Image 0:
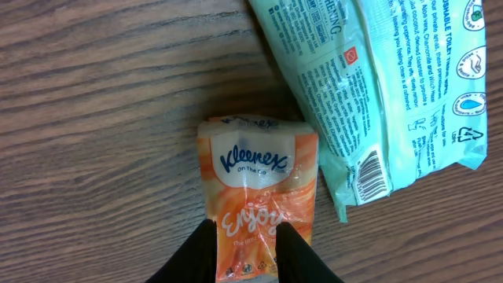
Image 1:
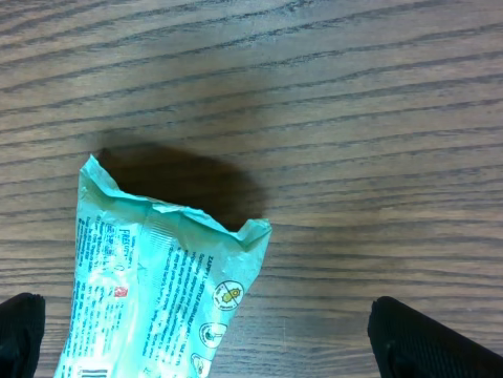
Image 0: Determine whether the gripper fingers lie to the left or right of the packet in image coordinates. left
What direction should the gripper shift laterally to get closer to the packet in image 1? left
